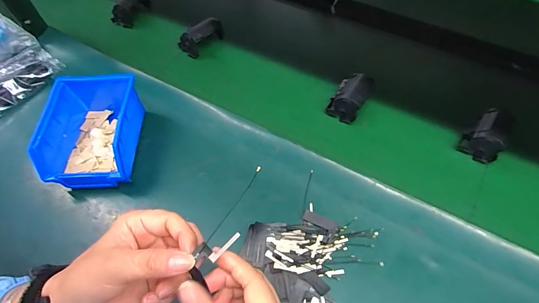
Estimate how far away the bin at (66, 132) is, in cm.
45.4
